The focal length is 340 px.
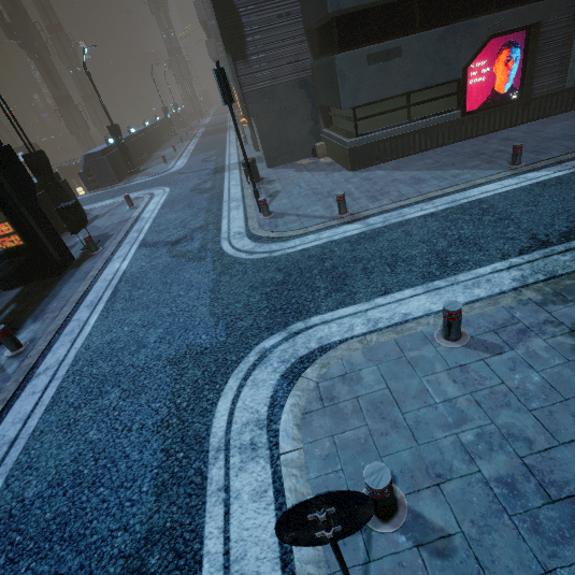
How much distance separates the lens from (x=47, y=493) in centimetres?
424

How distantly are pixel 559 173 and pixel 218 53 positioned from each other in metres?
32.1

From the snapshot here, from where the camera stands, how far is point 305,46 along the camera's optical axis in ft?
45.8

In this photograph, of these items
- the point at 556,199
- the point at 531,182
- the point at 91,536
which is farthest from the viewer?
the point at 531,182

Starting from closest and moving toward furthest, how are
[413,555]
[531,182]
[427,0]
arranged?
[413,555] < [531,182] < [427,0]

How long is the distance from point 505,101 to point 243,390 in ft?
44.4

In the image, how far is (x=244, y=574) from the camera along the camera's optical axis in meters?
2.96

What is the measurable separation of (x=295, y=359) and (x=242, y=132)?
26.4m

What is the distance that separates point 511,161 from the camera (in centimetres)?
960

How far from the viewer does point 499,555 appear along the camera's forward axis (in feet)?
8.33

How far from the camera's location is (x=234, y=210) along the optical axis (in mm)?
12118

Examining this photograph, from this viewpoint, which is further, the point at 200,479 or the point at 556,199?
the point at 556,199

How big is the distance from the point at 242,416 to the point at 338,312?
2354 millimetres

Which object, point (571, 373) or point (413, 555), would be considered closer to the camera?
point (413, 555)

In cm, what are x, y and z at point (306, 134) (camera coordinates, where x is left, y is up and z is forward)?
(-91, 672, 1552)

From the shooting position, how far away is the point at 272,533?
126 inches

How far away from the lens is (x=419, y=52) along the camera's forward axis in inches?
433

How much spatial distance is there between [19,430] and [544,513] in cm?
672

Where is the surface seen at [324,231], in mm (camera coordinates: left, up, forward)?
(-964, 1419, 8853)

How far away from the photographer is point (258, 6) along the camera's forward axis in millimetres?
13219

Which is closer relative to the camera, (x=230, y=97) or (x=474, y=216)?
(x=474, y=216)

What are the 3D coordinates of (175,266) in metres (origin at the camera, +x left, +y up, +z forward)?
(2.89, 0.54, 9.22)

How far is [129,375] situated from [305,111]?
13.4m
